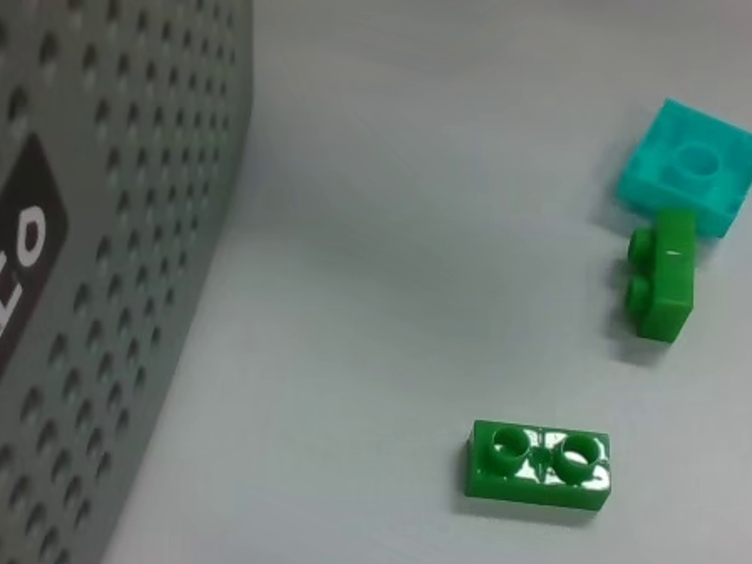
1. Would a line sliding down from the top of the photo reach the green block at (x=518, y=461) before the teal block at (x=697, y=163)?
no
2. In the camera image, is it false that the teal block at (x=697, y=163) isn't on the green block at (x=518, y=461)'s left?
no
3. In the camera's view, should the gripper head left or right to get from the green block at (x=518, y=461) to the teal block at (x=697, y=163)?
right
